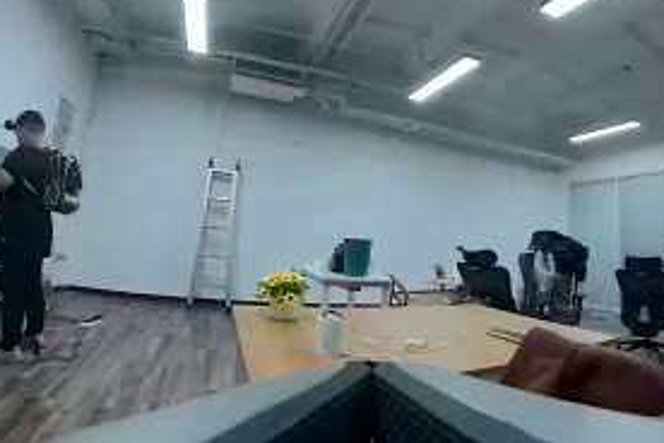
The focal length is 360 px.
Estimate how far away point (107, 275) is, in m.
3.912
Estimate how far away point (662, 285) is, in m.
2.606
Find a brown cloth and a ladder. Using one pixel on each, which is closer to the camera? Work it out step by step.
Brown cloth: pixel (554, 369), depth ≈ 16.8 cm
Ladder: pixel (222, 184), depth ≈ 454.6 cm
Comparison: 16.8 < 454.6
Closer to the camera: brown cloth
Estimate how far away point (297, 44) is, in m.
4.448
